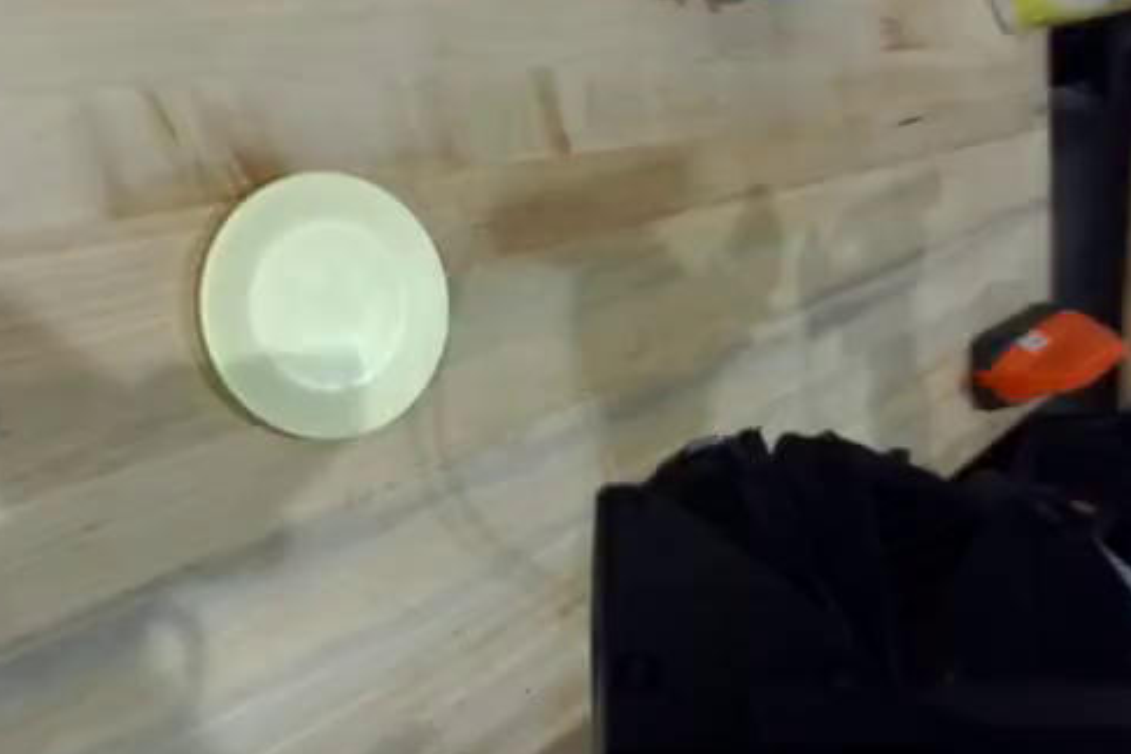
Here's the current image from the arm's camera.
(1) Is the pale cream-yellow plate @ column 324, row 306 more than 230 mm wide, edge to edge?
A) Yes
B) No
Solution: B)
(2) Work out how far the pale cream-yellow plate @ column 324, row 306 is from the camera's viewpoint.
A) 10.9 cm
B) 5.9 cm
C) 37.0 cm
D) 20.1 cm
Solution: C)
